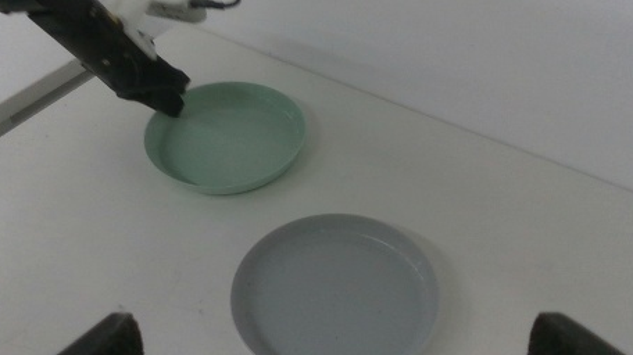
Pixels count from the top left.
Prompt: what depth is the grey bowl at [333, 290] at
(a) 104 centimetres
(b) 57 centimetres
Response: b

Prompt: the depth at the spot at [597, 53]?
(a) 59 centimetres
(b) 34 centimetres
Response: a

Prompt: What's the distance to the spot at [72, 179] from the camera position?
(a) 22 centimetres
(b) 33 centimetres
(c) 48 centimetres
(d) 70 centimetres
Response: d

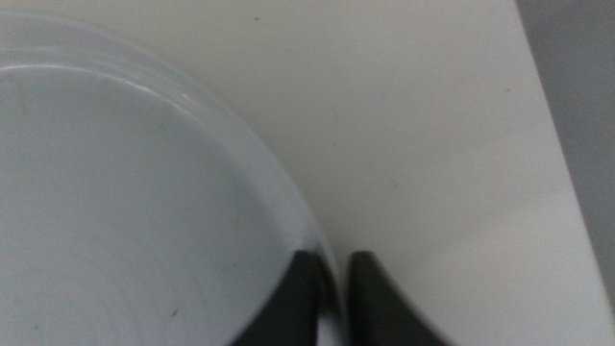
Prompt: what depth is the spot at [381, 277] at
(a) 6 centimetres
(b) 10 centimetres
(c) 16 centimetres
Response: b

Prompt: the depth at the grey bowl at [126, 211]?
(a) 34 centimetres
(b) 21 centimetres
(c) 13 centimetres
Response: c

Prompt: What's the distance to the spot at [141, 90] from the camera position?
(a) 3 centimetres
(b) 7 centimetres
(c) 13 centimetres
(d) 25 centimetres
Response: c

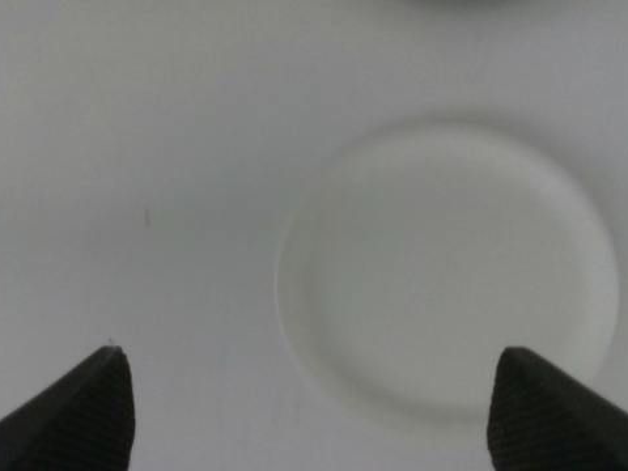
Prompt: what depth is the spot at [576, 317] at
(a) 56 centimetres
(b) 34 centimetres
Response: b

Prompt: the depth at the white bowl at [450, 267]?
(a) 108 centimetres
(b) 34 centimetres
(c) 61 centimetres
Response: b

Prompt: What's the distance to the spot at [262, 408] from the camera position?
(a) 34 centimetres
(b) 63 centimetres
(c) 116 centimetres
Response: a

